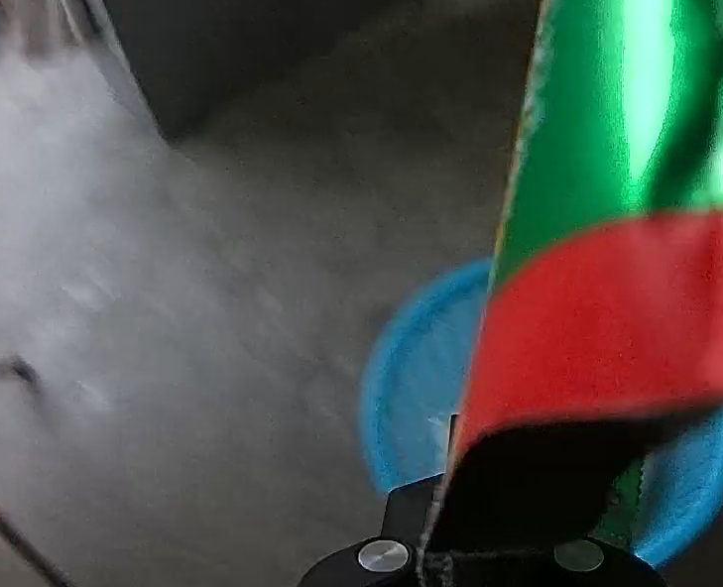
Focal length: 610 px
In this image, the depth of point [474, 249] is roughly 75.7 centimeters.
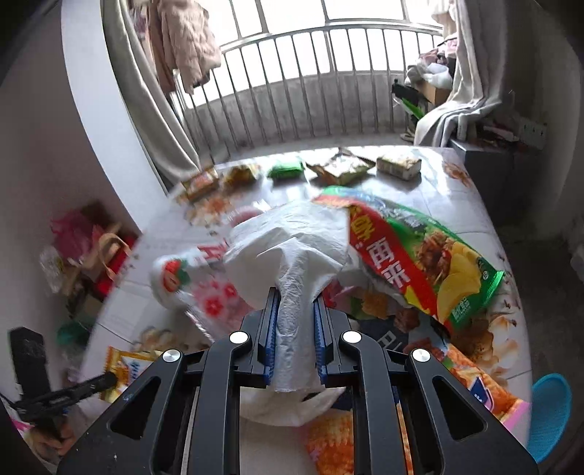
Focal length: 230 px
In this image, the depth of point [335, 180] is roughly 38.4 centimeters.
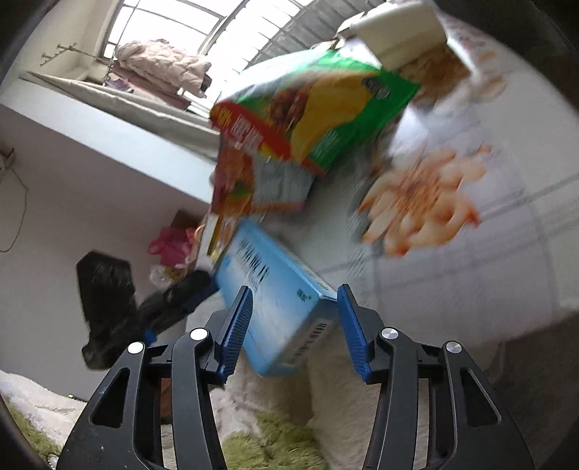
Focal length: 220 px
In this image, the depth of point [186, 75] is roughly 114.7 centimeters.
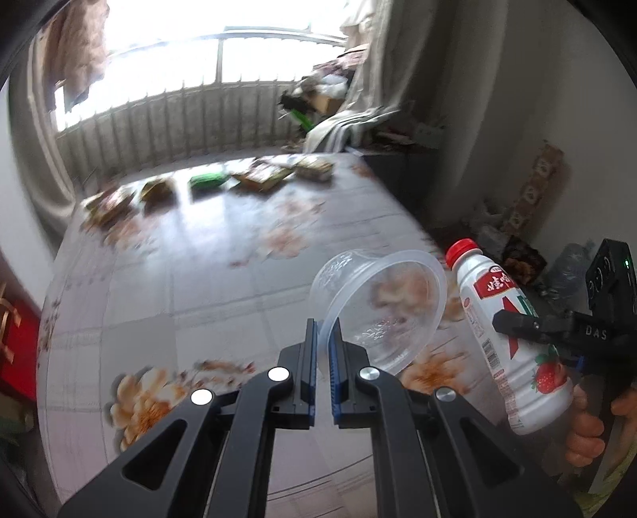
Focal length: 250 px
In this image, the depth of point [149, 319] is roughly 22.1 centimeters.
